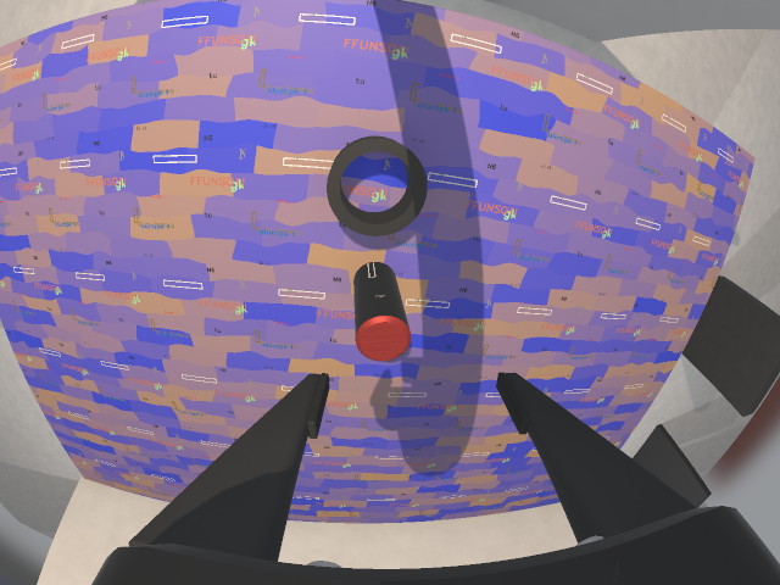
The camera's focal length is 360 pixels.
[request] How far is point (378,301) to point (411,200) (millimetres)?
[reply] 111
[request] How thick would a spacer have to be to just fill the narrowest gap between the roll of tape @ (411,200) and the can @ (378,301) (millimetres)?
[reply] 48
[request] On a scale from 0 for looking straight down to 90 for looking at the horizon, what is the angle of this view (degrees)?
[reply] 29
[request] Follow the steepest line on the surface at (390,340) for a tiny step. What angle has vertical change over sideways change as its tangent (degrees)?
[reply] 0
